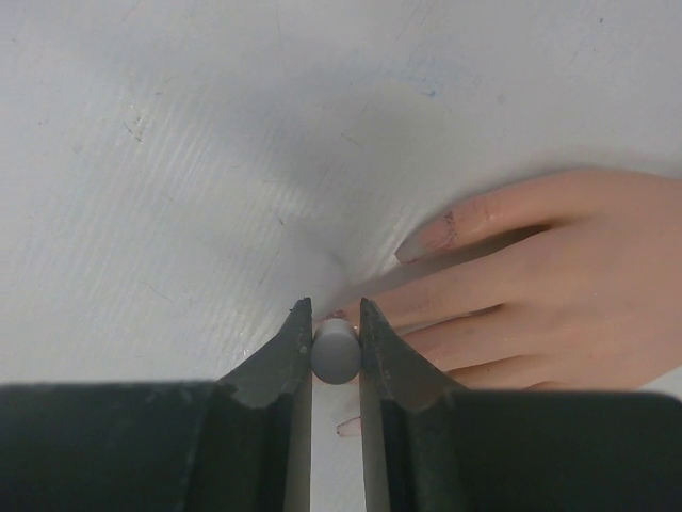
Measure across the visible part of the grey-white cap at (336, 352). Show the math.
True size ≈ 1.8 cm
Opposite edges: (336, 319), (336, 383)
Apparent size = 383 - 319 = 64 px
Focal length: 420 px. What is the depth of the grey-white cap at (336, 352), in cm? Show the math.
Depth = focal length × true size / apparent size = 420 × 1.8 / 64 = 11.8 cm
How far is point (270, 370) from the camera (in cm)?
8.5
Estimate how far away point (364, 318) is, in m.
0.122
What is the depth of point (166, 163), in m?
0.166
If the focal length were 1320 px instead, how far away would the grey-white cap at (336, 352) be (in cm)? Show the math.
Depth = focal length × true size / apparent size = 1320 × 1.8 / 64 = 37.1 cm
